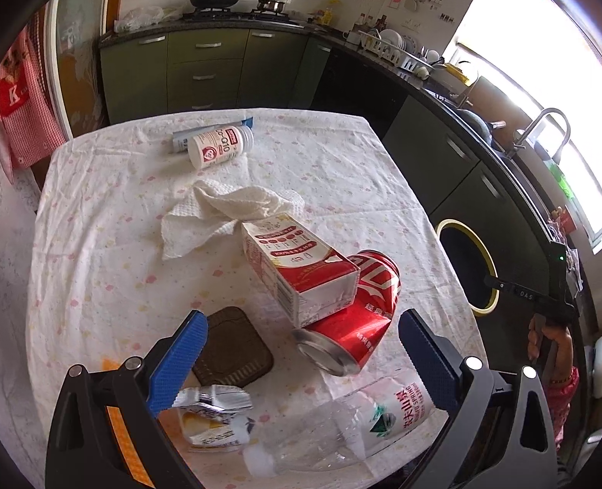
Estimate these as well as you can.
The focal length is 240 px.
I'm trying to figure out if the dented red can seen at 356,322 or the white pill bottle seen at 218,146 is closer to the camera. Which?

The dented red can

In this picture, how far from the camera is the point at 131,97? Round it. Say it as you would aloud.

Ninety-two centimetres

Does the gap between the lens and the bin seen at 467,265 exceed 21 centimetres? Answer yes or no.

Yes

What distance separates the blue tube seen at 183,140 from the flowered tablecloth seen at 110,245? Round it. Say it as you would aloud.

Eighteen centimetres

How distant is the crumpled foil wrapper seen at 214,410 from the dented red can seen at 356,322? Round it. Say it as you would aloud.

Twelve centimetres

